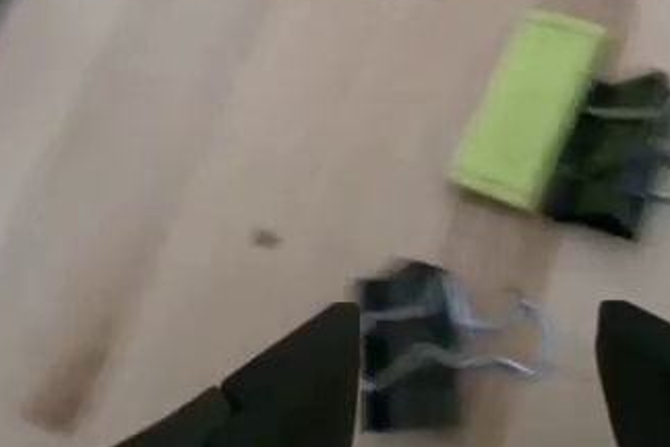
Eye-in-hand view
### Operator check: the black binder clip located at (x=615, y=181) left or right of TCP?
right

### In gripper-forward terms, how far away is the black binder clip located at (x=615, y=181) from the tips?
about 3.6 cm

